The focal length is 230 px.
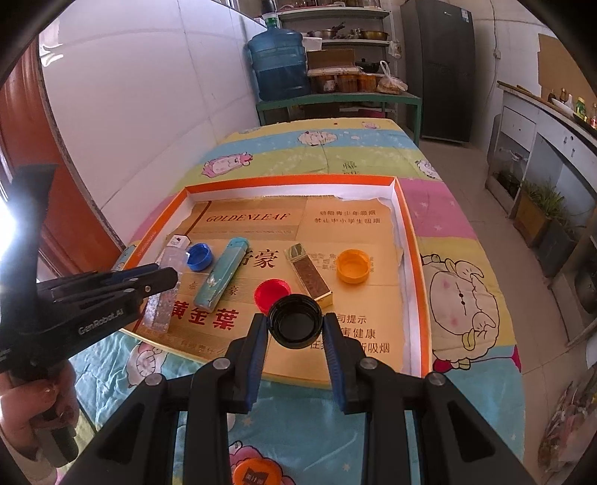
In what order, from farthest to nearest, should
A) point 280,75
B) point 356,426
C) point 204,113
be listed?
point 280,75 → point 204,113 → point 356,426

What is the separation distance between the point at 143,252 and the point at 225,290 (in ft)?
0.435

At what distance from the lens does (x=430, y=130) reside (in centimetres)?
158.0

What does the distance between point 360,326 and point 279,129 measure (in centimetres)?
55.8

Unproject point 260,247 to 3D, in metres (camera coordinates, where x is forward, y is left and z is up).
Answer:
(0.236, 0.038, 0.013)

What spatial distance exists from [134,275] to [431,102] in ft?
7.467

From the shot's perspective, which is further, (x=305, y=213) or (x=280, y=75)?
(x=280, y=75)

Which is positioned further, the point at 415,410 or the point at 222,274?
the point at 222,274

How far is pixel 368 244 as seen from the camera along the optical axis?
0.219 metres

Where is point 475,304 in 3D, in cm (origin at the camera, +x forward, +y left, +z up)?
(15.7, -16.1, -4.0)

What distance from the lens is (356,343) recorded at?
0.094 meters

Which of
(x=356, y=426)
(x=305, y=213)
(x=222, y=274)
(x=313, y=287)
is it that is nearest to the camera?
(x=356, y=426)

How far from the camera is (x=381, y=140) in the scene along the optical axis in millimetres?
411

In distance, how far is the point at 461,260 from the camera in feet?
0.626

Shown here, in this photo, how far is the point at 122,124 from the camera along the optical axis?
25.5cm

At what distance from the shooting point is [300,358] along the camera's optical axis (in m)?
0.158

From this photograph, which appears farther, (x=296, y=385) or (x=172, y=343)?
(x=172, y=343)

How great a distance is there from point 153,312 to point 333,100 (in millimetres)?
1108

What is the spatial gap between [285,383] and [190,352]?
3.47 inches

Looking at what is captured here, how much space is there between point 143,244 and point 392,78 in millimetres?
1208

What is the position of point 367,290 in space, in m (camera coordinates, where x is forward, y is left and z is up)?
(0.187, -0.060, -0.025)

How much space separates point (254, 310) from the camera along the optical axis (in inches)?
7.49

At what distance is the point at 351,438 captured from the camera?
114mm
